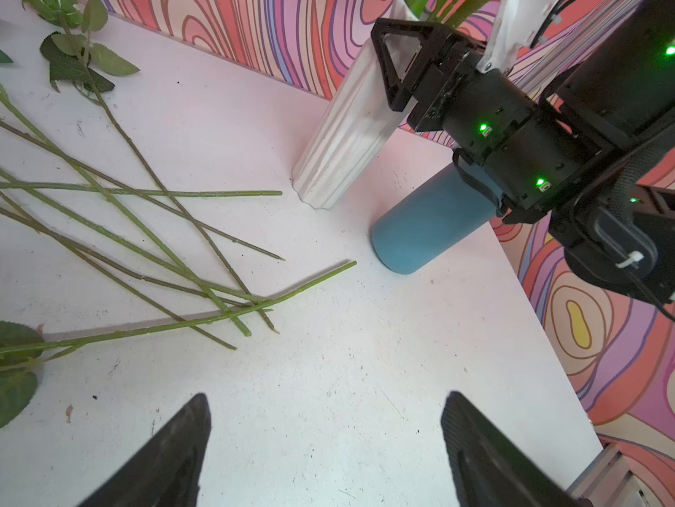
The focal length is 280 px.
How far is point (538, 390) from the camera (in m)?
0.502
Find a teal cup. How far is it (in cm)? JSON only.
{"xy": [424, 224], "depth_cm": 38.1}
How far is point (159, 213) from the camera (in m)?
0.301
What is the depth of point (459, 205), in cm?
34.5
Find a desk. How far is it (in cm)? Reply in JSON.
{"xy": [357, 334], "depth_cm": 35.9}
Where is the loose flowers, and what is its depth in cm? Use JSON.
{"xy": [139, 246], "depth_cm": 27.6}
